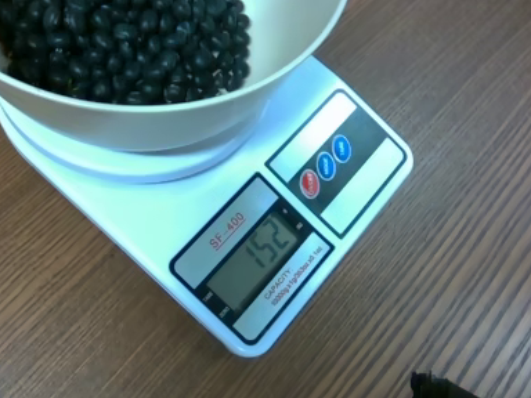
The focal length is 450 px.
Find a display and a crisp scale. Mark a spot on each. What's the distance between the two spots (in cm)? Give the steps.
Display: at (256, 260), depth: about 22.0 cm
Crisp scale: at (237, 217), depth: about 22.2 cm
Difference across the image: about 2.3 cm
Depth difference = 22.2 - 22.0 = 0.2 cm
Distance = sqrt(difference across the image^2 + depth difference^2) = sqrt(2.3^2 + 0.2^2) = 2.3 cm
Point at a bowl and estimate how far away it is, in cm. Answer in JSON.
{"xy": [292, 14], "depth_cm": 20.5}
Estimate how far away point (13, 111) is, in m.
0.202
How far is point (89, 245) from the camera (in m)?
0.232
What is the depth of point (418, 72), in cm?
29.0
